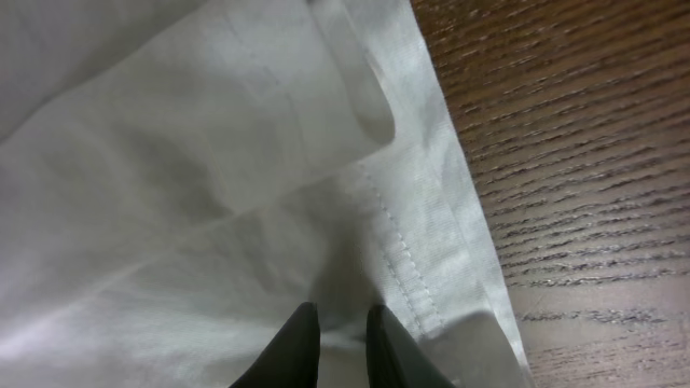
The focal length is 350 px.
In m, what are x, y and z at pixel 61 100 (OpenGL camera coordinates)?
(-0.071, 0.023, -0.088)

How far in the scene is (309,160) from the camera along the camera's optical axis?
8.5 cm

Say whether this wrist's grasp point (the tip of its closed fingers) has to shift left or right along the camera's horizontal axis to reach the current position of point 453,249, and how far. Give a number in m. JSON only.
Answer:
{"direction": "right", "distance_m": 0.029}

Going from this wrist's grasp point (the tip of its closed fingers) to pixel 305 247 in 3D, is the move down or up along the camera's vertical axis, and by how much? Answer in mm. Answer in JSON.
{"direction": "up", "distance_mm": 20}

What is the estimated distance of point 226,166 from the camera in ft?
0.287

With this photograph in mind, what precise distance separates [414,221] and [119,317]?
95mm

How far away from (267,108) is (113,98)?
0.039m

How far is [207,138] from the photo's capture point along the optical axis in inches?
3.37

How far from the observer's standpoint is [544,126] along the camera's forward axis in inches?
3.15

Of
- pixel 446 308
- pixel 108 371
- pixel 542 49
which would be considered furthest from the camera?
pixel 108 371

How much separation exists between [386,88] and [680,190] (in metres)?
0.072

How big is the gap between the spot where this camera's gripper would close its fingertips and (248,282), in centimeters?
2.8

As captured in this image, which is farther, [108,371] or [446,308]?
[108,371]

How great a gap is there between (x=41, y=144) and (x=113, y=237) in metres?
0.031

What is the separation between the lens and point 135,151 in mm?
90

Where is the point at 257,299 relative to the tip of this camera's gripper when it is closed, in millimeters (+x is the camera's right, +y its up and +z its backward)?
(-24, 4, -5)

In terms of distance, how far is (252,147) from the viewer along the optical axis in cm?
8.5

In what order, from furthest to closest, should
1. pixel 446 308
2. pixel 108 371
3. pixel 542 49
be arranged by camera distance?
pixel 108 371
pixel 446 308
pixel 542 49

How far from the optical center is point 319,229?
0.091m

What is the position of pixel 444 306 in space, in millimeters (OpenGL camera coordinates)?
(28, -31, -95)

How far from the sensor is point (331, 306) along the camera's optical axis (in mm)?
99

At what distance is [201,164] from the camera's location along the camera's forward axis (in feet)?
0.289

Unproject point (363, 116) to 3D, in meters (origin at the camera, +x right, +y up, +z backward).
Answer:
(0.005, 0.018, -0.081)

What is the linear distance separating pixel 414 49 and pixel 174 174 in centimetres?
6.7

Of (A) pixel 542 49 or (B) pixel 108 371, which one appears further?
(B) pixel 108 371

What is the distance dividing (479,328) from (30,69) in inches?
5.33
